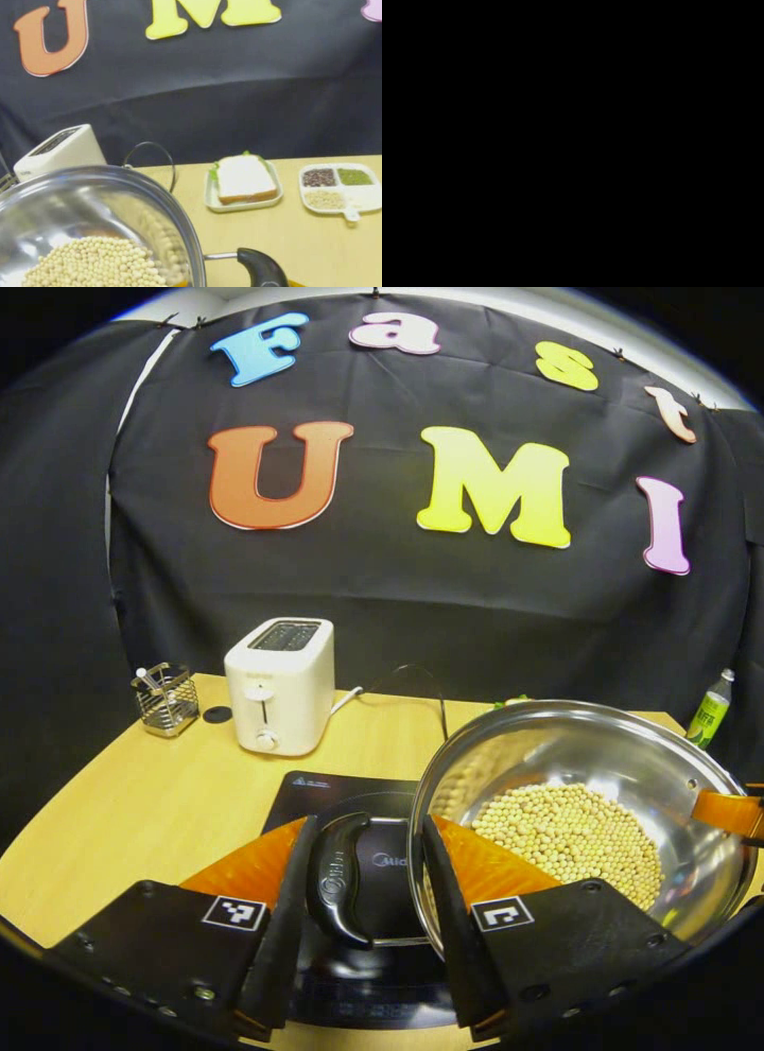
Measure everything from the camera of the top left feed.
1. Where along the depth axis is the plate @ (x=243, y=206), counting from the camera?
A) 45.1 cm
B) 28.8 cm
A)
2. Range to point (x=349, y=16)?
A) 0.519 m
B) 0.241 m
A)
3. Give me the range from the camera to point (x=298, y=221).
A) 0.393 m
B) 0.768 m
A)
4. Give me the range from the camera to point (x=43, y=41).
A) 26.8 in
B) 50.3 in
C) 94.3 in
A)
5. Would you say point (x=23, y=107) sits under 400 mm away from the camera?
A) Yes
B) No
B)
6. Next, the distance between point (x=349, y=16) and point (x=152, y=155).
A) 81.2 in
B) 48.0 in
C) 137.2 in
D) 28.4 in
D)
